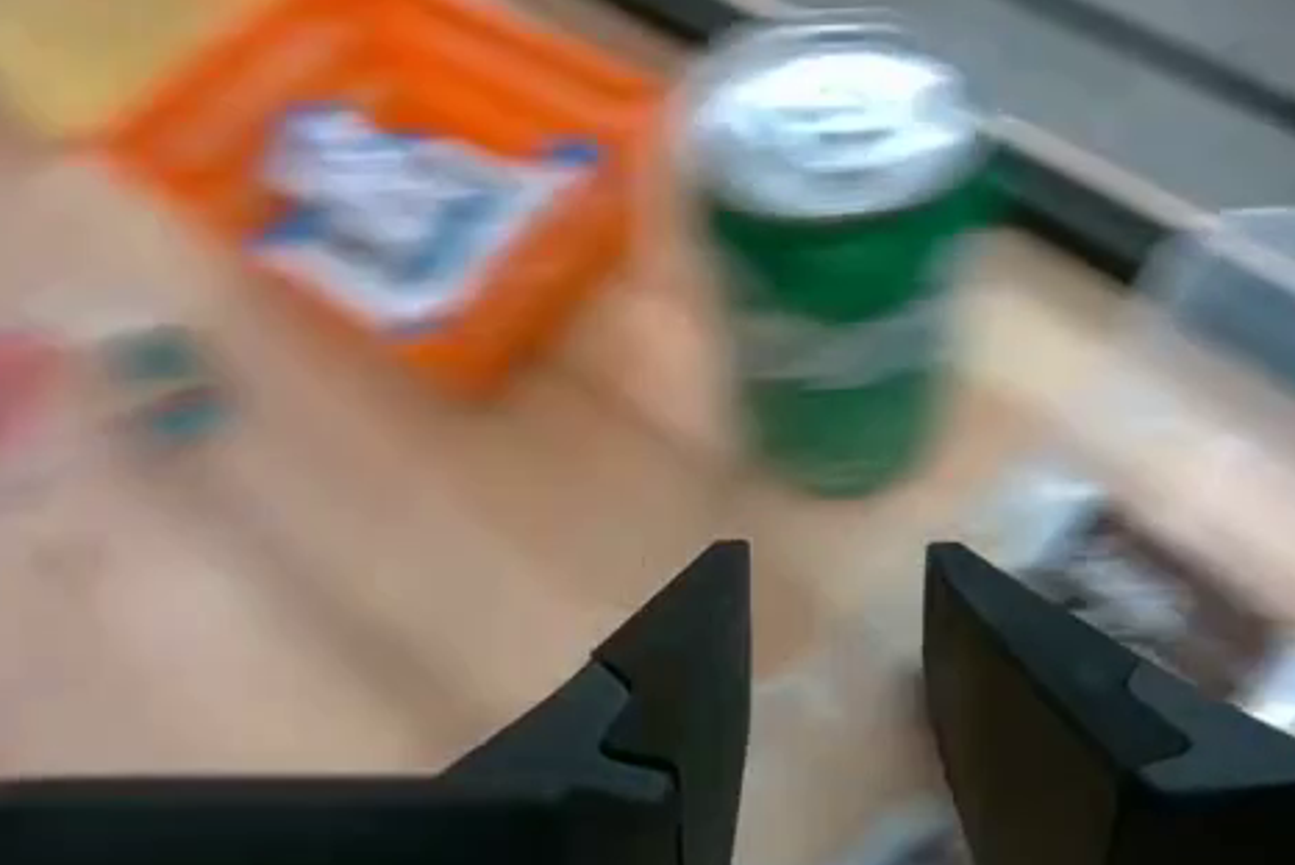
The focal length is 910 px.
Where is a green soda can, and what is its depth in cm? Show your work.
Location: (835, 143)
Edge pixels: (724, 278), (980, 223)
Span in pixels = √((980 − 724)² + (278 − 223)²) = 262 px
True span ≈ 5.0 cm
Depth = focal length × true span ÷ span in pixels = 910 × 5.0 ÷ 262 = 17.4 cm
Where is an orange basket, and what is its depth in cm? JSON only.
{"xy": [376, 43], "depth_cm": 33.5}
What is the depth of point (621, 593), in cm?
26.0
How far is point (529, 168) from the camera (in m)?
0.31
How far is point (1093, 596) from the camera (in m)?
0.23
